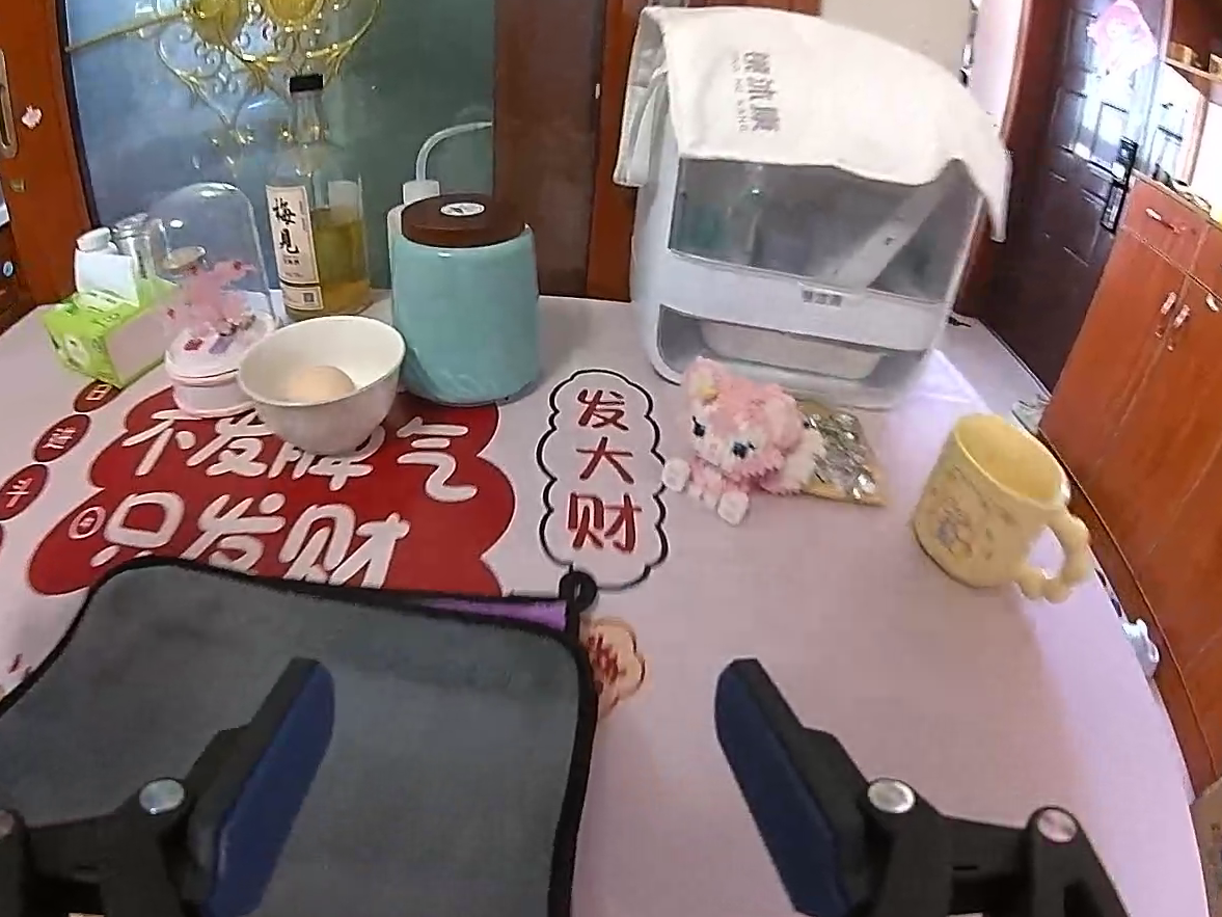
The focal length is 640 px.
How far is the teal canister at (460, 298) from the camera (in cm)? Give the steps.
Actual size ≈ 10.2 cm
Endpoints: (393, 302), (538, 294)
Size in the image = √((538 - 393)² + (302 - 294)²) = 145 px
Depth = focal length × actual size / size in the image = 640 × 10.2 / 145 = 45.0 cm
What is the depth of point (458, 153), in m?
0.518
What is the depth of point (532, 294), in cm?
43.6
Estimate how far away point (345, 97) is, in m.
0.512
